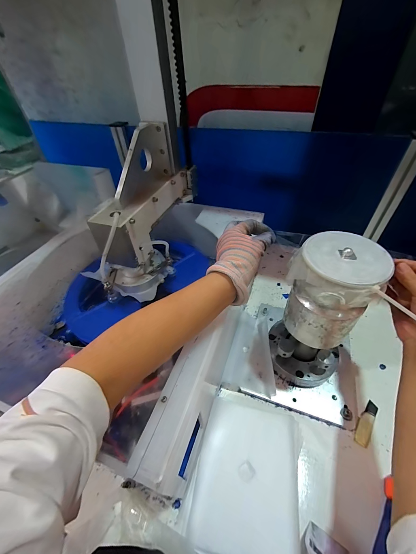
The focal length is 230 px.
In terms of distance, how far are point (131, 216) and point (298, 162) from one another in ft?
1.740

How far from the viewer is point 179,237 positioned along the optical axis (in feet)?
2.285

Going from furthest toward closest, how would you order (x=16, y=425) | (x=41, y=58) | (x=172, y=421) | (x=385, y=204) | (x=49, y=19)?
(x=41, y=58) → (x=49, y=19) → (x=385, y=204) → (x=172, y=421) → (x=16, y=425)

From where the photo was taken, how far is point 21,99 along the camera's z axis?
0.903m

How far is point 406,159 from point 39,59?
114.5cm

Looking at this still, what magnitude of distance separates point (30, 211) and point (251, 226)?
2.824ft

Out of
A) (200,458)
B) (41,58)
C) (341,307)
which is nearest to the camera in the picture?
(341,307)

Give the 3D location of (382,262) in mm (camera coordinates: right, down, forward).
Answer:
(218, -18, 288)

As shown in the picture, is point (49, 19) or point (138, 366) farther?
point (49, 19)

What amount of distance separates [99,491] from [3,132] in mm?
727

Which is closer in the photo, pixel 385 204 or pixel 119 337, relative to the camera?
pixel 119 337

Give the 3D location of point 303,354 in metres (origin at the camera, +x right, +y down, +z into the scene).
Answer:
(0.188, 0.153, 0.453)

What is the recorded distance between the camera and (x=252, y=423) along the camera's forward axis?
1.358 ft

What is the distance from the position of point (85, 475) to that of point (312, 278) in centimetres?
31.2

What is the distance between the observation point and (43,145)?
80.7 centimetres

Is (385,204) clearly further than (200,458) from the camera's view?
Yes

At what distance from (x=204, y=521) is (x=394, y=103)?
4.399 feet

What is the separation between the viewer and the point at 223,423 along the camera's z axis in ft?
1.353

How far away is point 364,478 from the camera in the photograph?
36.4 centimetres

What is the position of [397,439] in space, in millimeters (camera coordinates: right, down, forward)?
(228, 196, 278)

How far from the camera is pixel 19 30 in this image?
2.327 ft

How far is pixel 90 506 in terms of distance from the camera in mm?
357

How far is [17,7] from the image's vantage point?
65.3cm
